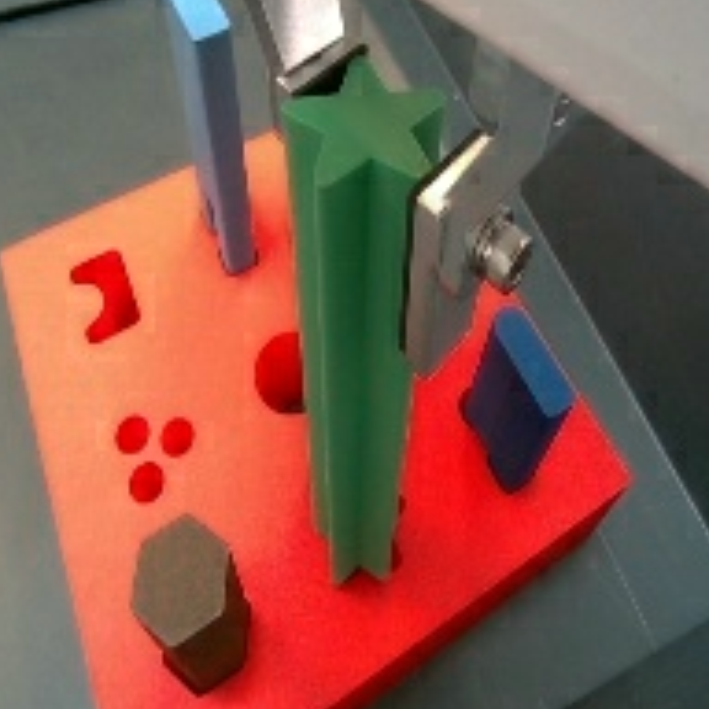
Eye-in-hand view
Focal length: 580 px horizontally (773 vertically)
camera-to-point (607, 101) distance: 7.2 cm.
point (655, 9) depth (from camera): 6.4 cm.
camera-to-point (42, 529) distance: 28.8 cm.
extra camera distance point (60, 208) compared to point (345, 644): 16.1 cm.
